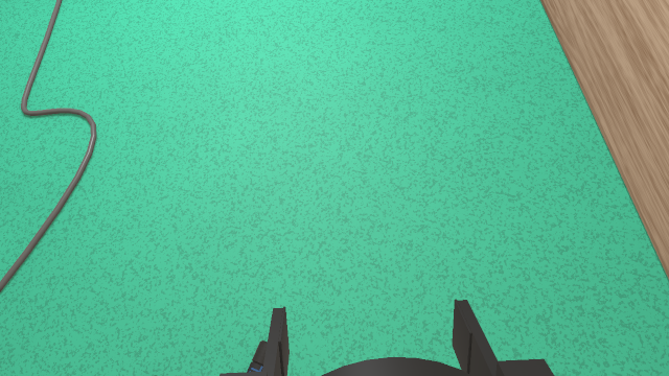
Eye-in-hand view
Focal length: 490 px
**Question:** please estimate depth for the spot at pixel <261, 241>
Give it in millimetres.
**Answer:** 313 millimetres

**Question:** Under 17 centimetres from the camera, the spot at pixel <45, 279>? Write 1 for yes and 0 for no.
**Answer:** 0

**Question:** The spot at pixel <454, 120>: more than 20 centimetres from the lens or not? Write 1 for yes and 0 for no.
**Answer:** 1

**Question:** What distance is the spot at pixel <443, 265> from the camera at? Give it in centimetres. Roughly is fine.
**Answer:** 29 centimetres

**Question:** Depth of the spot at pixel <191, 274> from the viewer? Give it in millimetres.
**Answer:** 308 millimetres

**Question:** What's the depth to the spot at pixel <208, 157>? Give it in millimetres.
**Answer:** 350 millimetres

